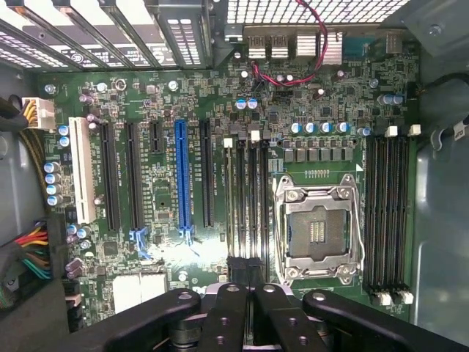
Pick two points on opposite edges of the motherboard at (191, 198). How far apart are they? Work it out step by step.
Physical size ≈ 32.0 cm
Endpoints: (51, 209), (412, 181)
Apparent size = √((412 − 51)² + (209 − 181)²) = 362 px
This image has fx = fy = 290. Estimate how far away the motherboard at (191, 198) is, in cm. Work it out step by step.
Depth = focal length × physical size ÷ apparent size = 290 × 32.0 ÷ 362 = 25.6 cm
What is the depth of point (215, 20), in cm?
19.4
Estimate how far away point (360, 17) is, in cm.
19.7
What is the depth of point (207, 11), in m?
0.141
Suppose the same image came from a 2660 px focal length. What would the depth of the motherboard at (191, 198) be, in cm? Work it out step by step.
Depth = focal length × physical size ÷ apparent size = 2660 × 32.0 ÷ 362 = 235.1 cm
